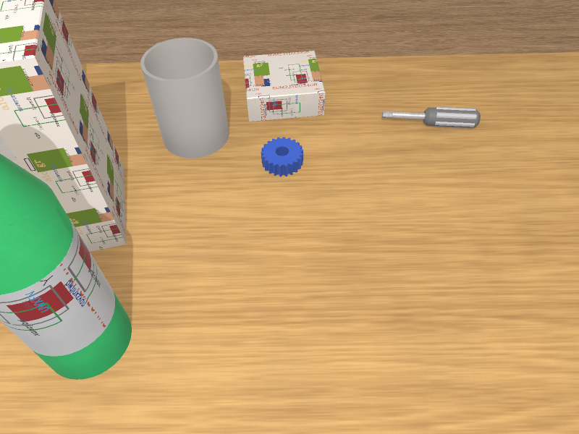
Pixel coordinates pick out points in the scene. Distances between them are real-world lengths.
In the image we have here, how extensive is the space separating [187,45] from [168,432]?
0.321 meters

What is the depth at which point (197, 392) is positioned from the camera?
31.8 cm

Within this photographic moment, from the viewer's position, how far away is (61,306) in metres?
0.262

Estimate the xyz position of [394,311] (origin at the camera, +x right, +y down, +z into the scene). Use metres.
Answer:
(0.077, 0.070, 0.353)

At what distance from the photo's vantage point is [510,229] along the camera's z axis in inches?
15.67

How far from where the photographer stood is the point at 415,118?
475 mm

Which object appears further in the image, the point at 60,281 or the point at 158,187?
the point at 158,187

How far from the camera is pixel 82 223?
36.3 cm

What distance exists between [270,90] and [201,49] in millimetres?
78

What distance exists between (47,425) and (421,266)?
0.285 meters

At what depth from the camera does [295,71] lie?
19.36 inches

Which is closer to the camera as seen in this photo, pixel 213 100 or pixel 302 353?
pixel 302 353

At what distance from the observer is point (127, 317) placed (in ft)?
1.119

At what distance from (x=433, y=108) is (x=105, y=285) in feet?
1.119

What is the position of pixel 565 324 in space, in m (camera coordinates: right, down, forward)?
(0.199, 0.077, 0.344)

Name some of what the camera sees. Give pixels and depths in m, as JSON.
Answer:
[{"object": "gear", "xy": [282, 156], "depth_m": 0.437}, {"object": "screwdriver", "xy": [441, 116], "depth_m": 0.465}, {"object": "mug", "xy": [188, 99], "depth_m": 0.405}, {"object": "box", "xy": [284, 86], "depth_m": 0.477}]

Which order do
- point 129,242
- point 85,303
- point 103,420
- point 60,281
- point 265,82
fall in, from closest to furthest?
point 60,281 < point 85,303 < point 103,420 < point 129,242 < point 265,82

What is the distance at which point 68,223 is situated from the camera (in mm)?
254
